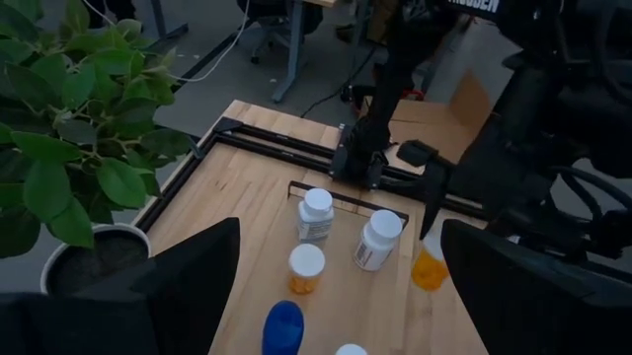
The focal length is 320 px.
Q: To push the blue bottle at pixel (283, 328) away from the gripper, which side of it should your hand go on, left or right, as seen from the camera?
A: Right
Q: For a loop over y counting up from 0 in top-left-origin pixel coordinates, which is reached first, the blue bottle at pixel (283, 328) or the orange bottle at pixel (304, 268)?
A: The orange bottle
